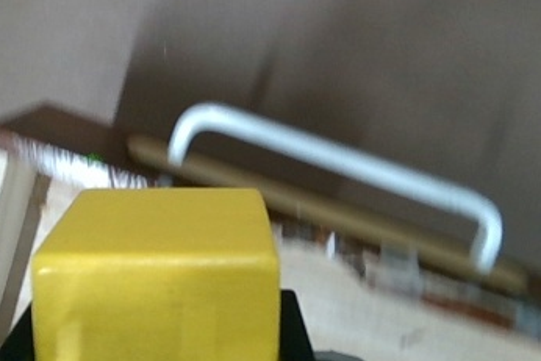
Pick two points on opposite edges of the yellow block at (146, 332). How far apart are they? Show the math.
Physical size ≈ 5.3 cm
Endpoints: (33, 332), (279, 332)
Apparent size = 279 - 33 = 246 px
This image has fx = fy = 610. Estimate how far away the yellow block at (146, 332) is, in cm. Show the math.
Distance from the camera = focal length * physical size / apparent size = 610 * 5.3 / 246 = 13.1 cm
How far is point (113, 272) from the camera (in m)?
0.13
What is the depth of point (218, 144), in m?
0.44
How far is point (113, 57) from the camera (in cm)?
44.2
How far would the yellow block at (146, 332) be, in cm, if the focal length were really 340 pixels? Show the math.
Distance from the camera = focal length * physical size / apparent size = 340 * 5.3 / 246 = 7.3 cm
